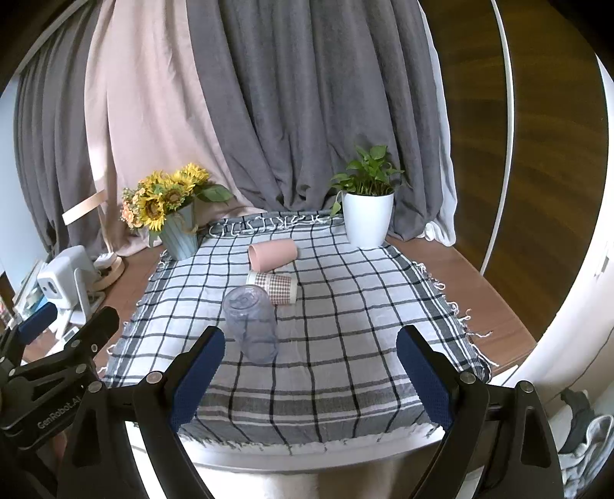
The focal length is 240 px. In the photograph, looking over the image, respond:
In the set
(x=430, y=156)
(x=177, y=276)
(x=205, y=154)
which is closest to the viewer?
(x=430, y=156)

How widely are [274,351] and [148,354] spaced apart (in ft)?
0.864

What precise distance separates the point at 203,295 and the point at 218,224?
0.331 meters

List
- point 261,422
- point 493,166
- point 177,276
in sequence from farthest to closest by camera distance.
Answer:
point 177,276
point 493,166
point 261,422

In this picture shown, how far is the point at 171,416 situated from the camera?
5.4cm

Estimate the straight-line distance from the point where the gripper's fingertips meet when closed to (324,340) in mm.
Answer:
280

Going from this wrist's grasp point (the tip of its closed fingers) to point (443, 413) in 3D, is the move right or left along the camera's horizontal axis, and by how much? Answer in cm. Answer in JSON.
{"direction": "right", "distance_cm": 4.5}

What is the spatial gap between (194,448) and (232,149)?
0.773 m

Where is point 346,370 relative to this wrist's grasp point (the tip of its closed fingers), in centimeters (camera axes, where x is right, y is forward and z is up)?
(5.4, 20.6, -12.8)

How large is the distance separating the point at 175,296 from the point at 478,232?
78.2 centimetres

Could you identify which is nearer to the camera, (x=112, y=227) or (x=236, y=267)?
(x=236, y=267)

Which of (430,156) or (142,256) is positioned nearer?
(430,156)

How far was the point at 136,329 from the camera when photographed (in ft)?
1.349

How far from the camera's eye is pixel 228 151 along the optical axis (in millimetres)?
667

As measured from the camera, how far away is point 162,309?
1.535 feet

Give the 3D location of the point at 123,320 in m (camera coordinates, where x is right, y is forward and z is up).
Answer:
(-0.464, 0.440, -0.142)

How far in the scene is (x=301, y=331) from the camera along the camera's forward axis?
41.1cm

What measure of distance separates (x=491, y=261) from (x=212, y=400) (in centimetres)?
66.0

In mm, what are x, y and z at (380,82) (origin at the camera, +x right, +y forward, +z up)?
(190, 479, 488)

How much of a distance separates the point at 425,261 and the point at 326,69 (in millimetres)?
623

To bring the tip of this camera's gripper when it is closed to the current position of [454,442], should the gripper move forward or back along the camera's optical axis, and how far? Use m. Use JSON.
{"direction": "back", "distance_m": 0.088}

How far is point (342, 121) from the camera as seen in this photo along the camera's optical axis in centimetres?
60.1

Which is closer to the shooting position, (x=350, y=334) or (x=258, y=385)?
(x=258, y=385)

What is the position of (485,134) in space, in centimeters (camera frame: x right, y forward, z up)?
(42.1, 38.7, 31.0)

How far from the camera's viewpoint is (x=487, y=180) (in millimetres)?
428

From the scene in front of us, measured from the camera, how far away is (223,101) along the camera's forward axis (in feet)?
1.754

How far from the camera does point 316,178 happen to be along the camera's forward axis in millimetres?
669
